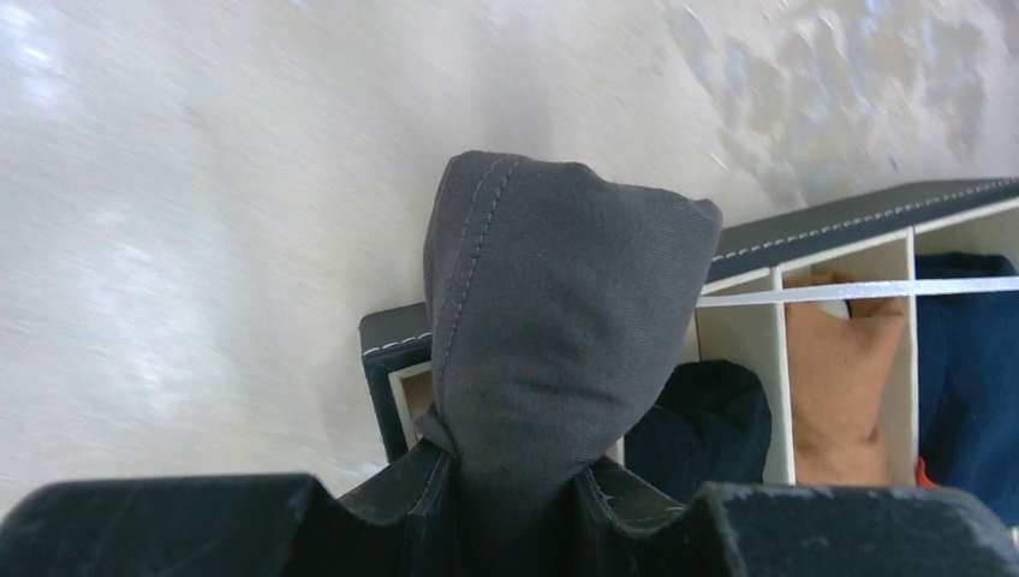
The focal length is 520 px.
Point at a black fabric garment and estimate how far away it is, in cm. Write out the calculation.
Pixel: (567, 255)
Edge pixels: (433, 342), (650, 404)
Size in the image = sqrt((650 - 433)^2 + (404 - 342)^2) = 226 px
True size ≈ 4.5 cm
Depth = focal length * true size / size in the image = 520 * 4.5 / 226 = 10.4 cm
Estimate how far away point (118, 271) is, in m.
0.149
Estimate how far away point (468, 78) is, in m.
0.169
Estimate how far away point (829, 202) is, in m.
0.219
